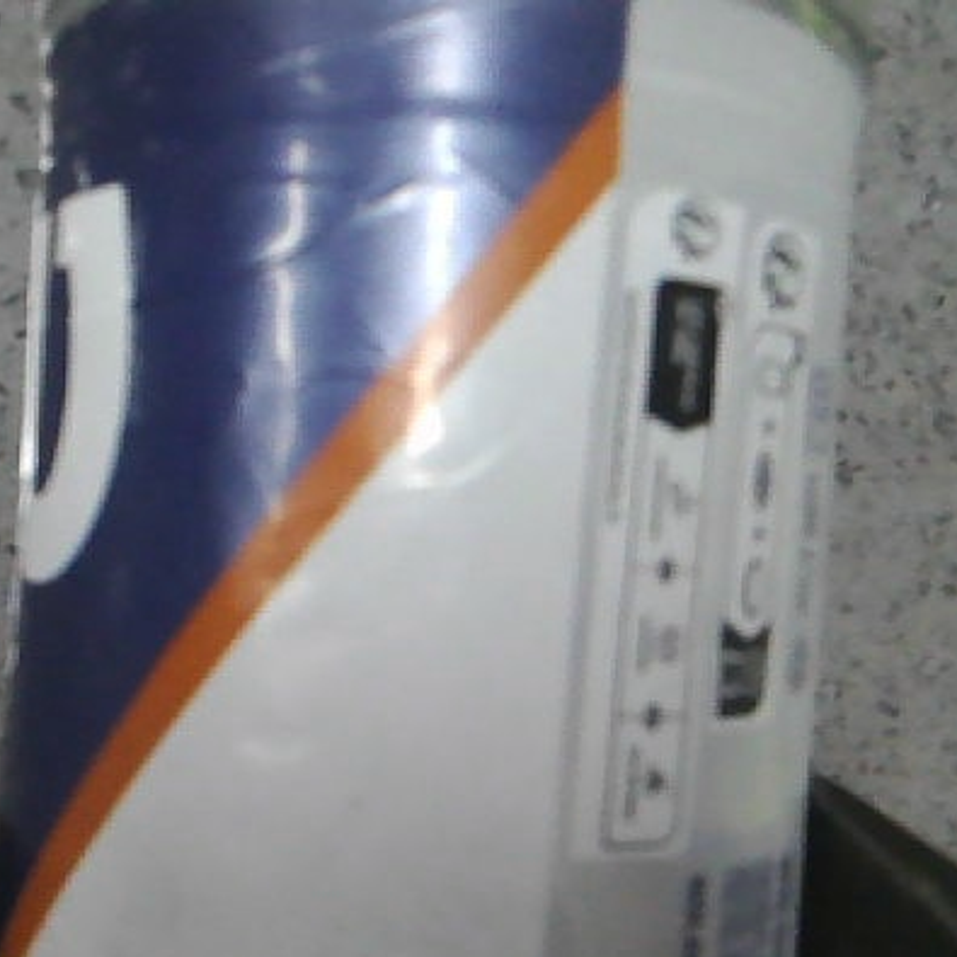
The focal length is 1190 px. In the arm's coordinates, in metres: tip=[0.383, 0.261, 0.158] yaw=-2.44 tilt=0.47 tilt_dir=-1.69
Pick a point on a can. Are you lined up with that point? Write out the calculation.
Can: pixel (427, 466)
Where the gripper would land: (371, 880)
Gap right in the picture ~ -0.010 m, ignoring height (the point only appears right of the landing spot because of the viewpoint)
Gap up in the picture ~ 0.040 m
Picture right, in the arm's axes = (cos(yaw), sin(yaw)) = (cos(-2.44), sin(-2.44)) = (-0.764, -0.645)
Picture up, in the arm's axes = (-sin(yaw), cos(yaw)) = (0.645, -0.764)
Move = gap right * picture right + gap up * picture up = -0.010 * (-0.764, -0.645) + 0.040 * (0.645, -0.764) = (0.033, -0.024) m
Target = tip + move = (0.383, 0.261) + (0.033, -0.024) = (0.416, 0.237) m
Distance to move = sqrt(0.033**2 + (-0.024)**2) = 0.041 m
Lined up (within 0.02 m)? 0.041 >= 0.02, so no
